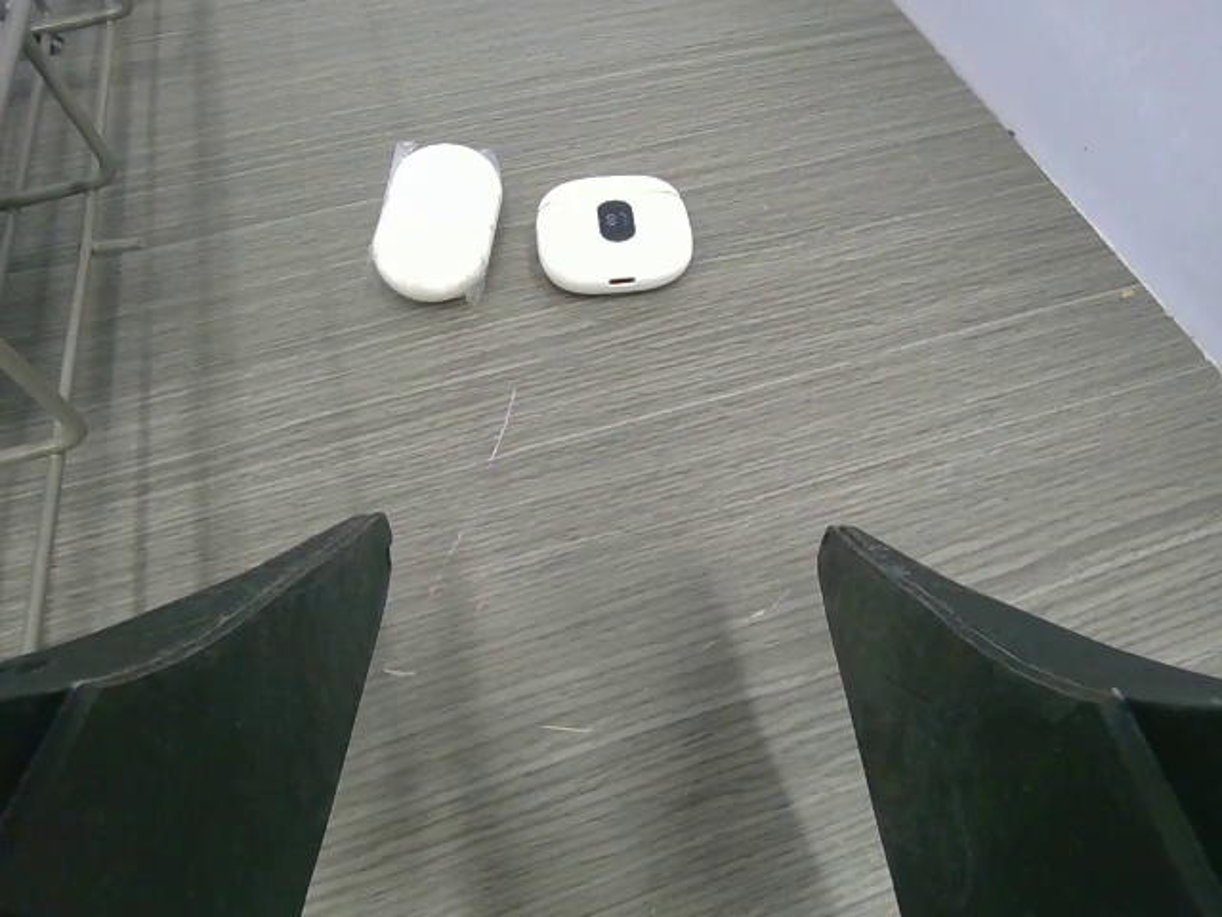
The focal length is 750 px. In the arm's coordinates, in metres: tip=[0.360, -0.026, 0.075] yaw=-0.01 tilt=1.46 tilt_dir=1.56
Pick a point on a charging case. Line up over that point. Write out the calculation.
Charging case: at (613, 234)
Spot straight below the gripper: (605, 649)
Error right in the picture ≈ 0.001 m
Error up in the picture ≈ 0.130 m
Picture right, in the arm's axes = (cos(yaw), sin(yaw)) = (cos(-0.01), sin(-0.01)) = (1.000, -0.010)
Picture up, in the arm's axes = (-sin(yaw), cos(yaw)) = (0.010, 1.000)
Move = error right × picture right + error up × picture up = 0.001 × (1.000, -0.010) + 0.130 × (0.010, 1.000) = (0.002, 0.130) m
Goal = tip + move = (0.360, -0.026) + (0.002, 0.130) = (0.362, 0.104) m
Distance to move = √(0.002² + 0.130²) = 0.130 m
Lined up before the move (within 0.02 m)? 0.130 ≥ 0.02, so no
